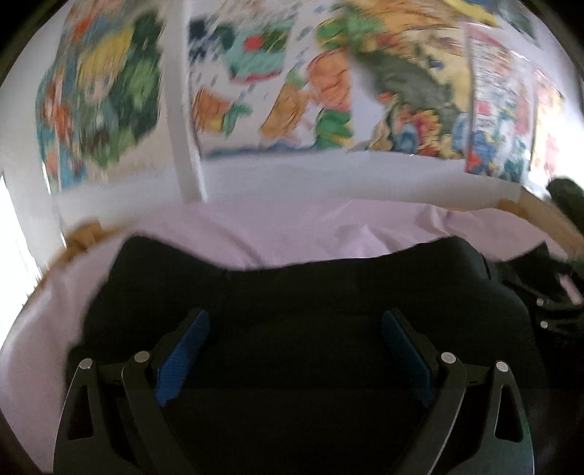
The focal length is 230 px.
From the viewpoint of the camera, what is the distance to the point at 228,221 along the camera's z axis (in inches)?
11.20

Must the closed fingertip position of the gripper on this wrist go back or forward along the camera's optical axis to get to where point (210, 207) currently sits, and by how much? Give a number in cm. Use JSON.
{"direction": "forward", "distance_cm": 17.9}

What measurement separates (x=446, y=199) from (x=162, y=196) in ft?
1.947

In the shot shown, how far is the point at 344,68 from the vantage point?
0.874 ft

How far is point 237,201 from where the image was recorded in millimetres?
329

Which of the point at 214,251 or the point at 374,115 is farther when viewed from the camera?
the point at 374,115

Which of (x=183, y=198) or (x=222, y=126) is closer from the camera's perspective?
(x=222, y=126)

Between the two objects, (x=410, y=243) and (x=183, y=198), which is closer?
(x=410, y=243)

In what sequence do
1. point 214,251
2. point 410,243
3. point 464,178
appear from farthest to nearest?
point 464,178 → point 410,243 → point 214,251

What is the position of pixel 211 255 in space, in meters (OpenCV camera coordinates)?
(-0.087, 0.011, 0.230)

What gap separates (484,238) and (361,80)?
0.327 m

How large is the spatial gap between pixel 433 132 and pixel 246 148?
349 mm

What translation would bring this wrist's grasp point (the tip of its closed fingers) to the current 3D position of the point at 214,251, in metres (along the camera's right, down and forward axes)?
(-0.085, -0.028, 0.104)

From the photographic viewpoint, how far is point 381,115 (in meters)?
0.313

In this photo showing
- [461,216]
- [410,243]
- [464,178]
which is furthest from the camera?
[464,178]

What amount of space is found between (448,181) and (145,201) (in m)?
0.635

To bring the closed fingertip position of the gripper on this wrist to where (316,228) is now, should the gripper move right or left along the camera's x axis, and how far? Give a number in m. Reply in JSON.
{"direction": "right", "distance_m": 0.032}

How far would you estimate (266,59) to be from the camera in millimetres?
255

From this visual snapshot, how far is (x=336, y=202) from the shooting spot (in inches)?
13.09

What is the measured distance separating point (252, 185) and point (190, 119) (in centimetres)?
16.3

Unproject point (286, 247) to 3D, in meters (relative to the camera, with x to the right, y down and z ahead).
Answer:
(-0.007, 0.002, 0.260)

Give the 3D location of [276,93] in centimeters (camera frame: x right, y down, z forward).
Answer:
(-2.5, -23.6, 28.9)

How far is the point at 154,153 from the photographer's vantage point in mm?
328

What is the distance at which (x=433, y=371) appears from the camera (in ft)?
0.202

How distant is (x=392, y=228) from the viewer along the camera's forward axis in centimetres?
29.3

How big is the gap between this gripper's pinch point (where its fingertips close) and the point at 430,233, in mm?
270

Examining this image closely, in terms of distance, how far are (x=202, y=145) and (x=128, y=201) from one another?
21.8cm
